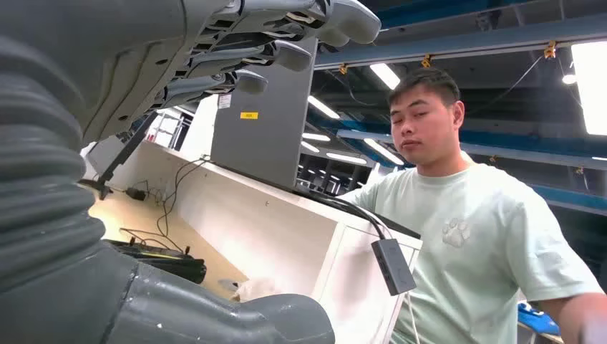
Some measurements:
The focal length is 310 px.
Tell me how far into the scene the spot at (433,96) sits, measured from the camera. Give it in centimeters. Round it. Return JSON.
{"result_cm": 62}
